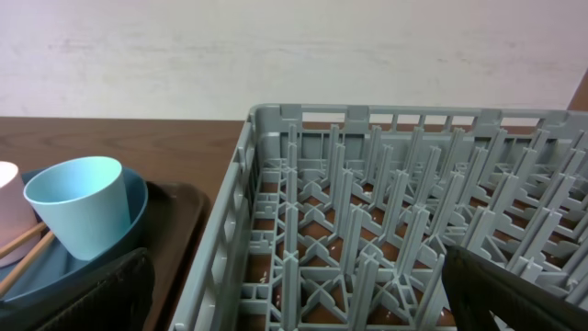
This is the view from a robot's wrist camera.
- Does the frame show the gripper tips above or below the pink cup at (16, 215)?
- below
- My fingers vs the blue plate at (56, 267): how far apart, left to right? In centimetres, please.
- left 23 cm
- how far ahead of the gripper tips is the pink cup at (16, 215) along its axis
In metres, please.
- ~0.16 m
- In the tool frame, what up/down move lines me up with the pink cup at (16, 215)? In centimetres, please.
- down 9 cm
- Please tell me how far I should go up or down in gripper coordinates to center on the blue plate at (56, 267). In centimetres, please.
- down 14 cm
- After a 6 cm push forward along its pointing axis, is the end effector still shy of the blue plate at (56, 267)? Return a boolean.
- true
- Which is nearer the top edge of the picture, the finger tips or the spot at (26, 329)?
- the finger tips
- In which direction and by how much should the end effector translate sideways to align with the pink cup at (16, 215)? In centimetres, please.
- left 26 cm
